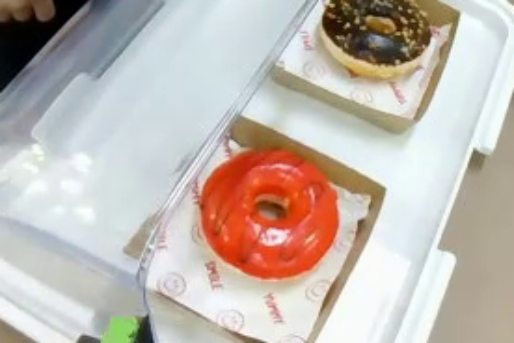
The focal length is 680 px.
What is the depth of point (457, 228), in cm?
48.9
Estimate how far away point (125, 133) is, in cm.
49.2
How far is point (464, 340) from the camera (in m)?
0.438
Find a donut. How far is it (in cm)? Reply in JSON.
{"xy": [270, 205], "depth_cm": 44.5}
